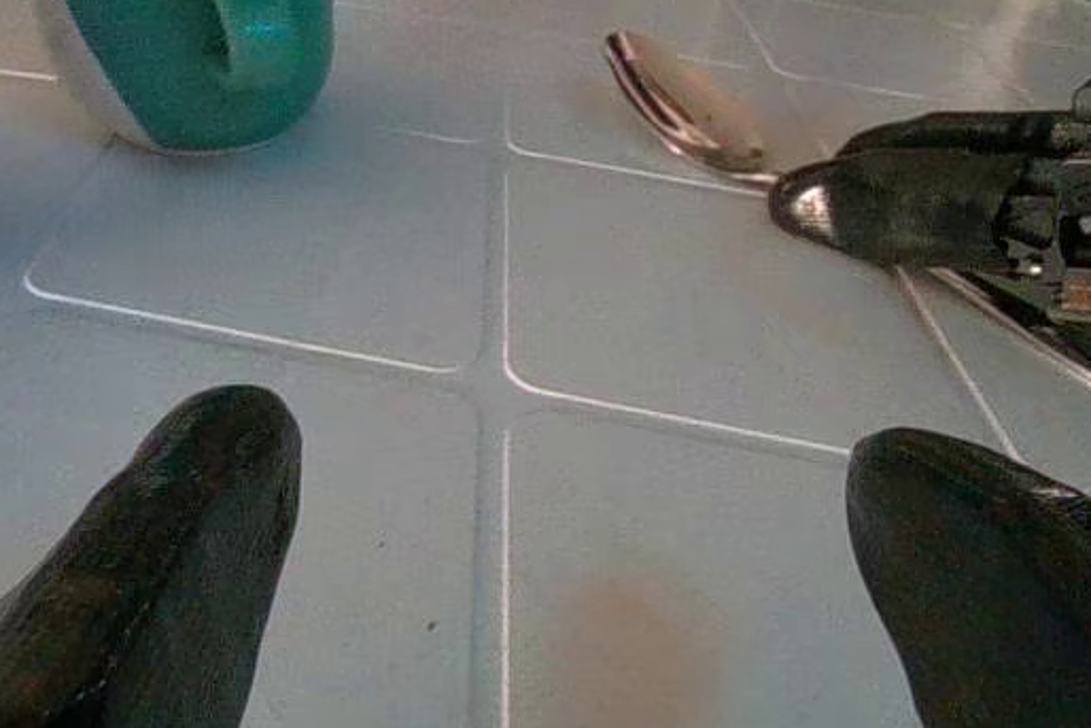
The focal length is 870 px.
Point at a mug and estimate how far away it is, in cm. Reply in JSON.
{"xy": [189, 3], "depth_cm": 19.1}
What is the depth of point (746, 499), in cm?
16.4
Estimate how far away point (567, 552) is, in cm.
15.0
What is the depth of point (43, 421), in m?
0.158
